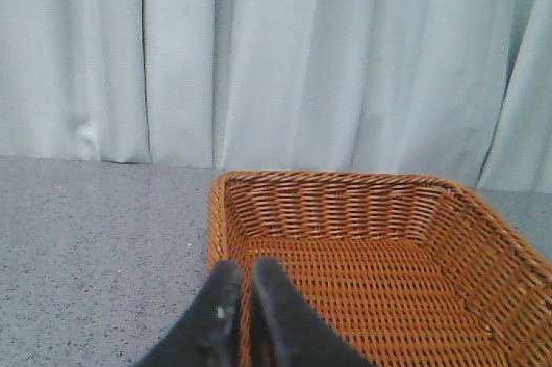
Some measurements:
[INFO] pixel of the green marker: Not found.
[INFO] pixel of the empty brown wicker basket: [494, 246]
